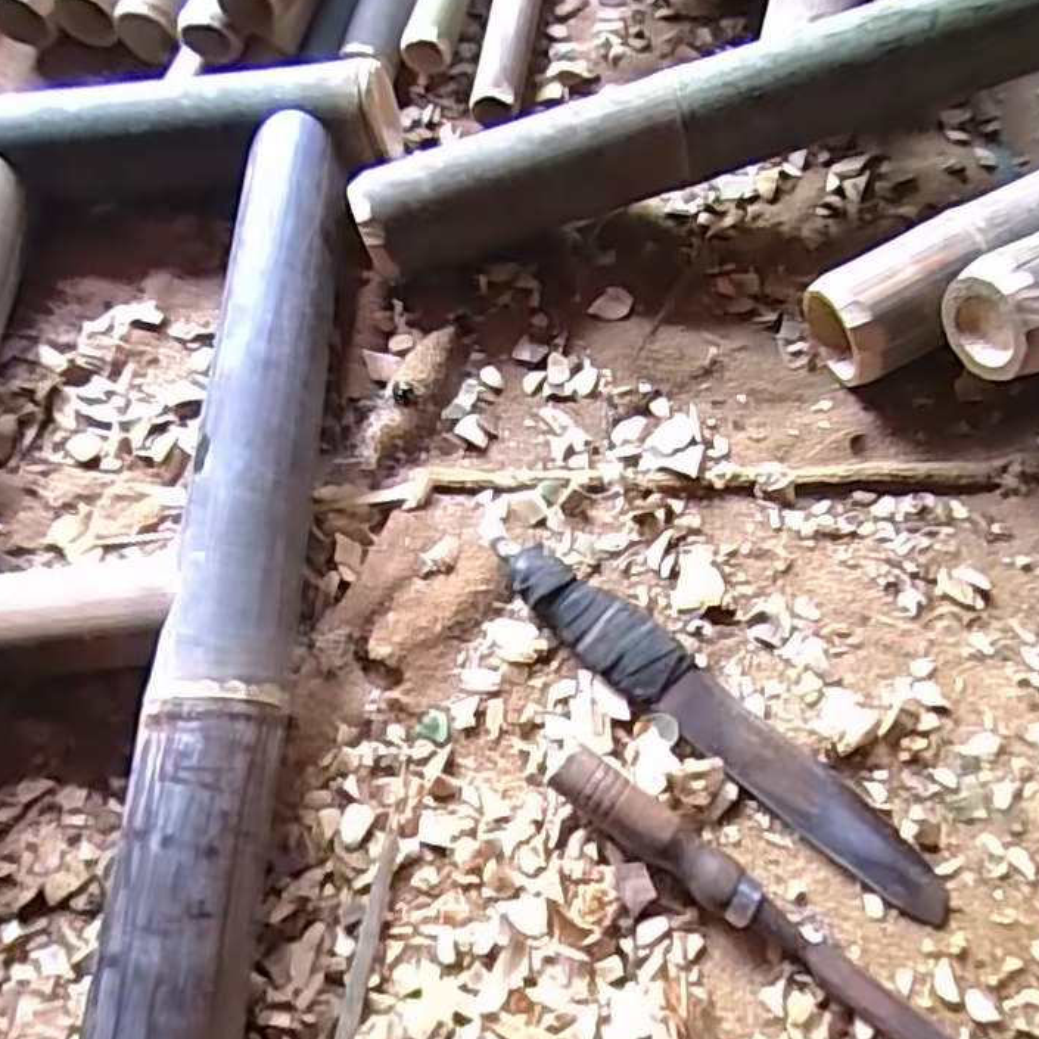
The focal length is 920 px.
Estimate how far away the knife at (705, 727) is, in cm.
45.7
